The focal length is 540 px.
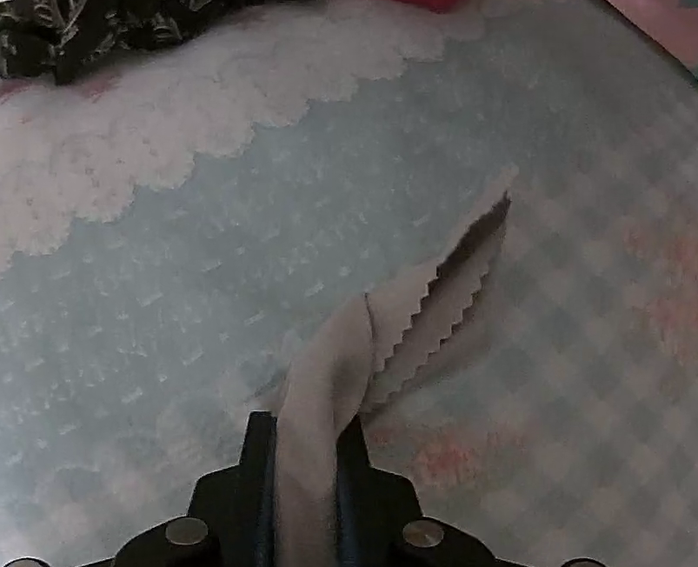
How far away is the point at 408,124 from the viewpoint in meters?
0.17

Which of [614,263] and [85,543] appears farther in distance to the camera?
[614,263]

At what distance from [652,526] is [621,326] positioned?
0.189 ft

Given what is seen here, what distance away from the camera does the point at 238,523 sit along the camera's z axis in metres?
0.08

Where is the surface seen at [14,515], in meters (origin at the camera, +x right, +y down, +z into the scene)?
(-0.083, 0.058, 0.106)

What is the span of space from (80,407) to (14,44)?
0.12 meters

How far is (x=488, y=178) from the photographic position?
0.527 feet

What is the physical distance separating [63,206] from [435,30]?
0.483ft

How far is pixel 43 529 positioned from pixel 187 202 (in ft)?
0.32

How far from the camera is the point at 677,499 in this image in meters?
0.12

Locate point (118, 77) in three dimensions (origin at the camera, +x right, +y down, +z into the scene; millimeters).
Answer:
(-81, -74, 169)

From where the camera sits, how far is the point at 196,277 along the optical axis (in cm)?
13.9

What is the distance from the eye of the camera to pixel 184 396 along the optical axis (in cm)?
12.4

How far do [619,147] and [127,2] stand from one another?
179mm

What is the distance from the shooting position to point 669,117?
18.5cm

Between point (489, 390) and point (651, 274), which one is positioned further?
point (651, 274)

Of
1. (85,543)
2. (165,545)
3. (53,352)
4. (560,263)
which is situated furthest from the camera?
(560,263)

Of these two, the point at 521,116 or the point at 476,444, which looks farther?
the point at 521,116

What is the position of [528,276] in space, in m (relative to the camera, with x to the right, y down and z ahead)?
(0.051, -0.002, 0.147)

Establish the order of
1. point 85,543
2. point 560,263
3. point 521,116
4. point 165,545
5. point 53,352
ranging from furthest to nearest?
point 521,116 > point 560,263 > point 53,352 > point 85,543 > point 165,545

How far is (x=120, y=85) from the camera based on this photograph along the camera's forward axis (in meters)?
0.17

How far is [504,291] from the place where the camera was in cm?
14.3

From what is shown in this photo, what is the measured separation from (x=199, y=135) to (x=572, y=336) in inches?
4.97
